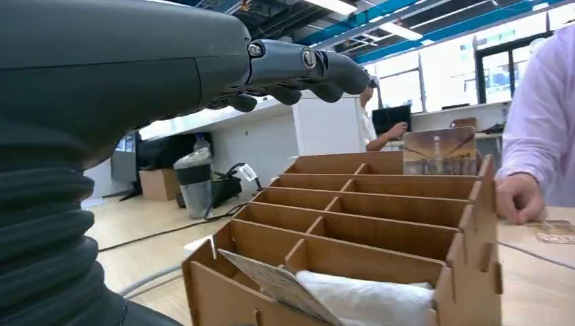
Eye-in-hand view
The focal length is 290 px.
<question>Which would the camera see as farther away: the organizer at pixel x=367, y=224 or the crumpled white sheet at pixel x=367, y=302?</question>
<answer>the organizer</answer>
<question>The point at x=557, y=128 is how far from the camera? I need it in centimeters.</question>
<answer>61.7 cm</answer>
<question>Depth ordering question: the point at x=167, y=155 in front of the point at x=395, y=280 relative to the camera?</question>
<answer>no</answer>
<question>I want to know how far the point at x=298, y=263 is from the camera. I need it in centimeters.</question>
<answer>20.4 cm</answer>
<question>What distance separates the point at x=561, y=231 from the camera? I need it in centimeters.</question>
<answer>35.9 cm</answer>
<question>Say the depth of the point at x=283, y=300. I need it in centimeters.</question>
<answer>16.3 cm</answer>
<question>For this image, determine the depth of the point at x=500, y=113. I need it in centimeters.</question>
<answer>244.8 cm</answer>
